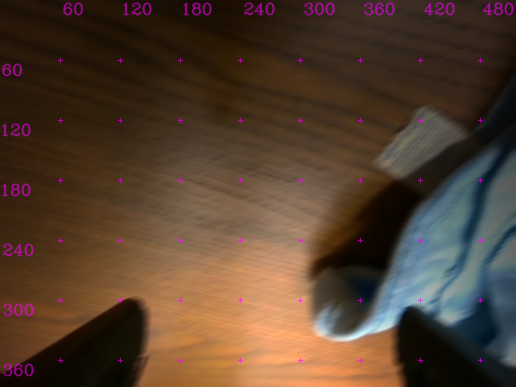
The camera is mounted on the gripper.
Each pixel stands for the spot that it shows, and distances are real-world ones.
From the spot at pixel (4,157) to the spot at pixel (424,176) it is 162 mm.
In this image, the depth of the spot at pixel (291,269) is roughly 163 mm.
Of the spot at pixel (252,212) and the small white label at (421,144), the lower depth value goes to the small white label at (421,144).
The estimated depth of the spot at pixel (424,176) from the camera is 129 mm.
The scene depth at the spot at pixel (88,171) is 140 mm.
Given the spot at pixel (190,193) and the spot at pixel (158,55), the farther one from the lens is the spot at pixel (190,193).
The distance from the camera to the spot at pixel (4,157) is 138 mm.
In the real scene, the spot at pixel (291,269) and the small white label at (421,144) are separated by 79 mm, point to point.
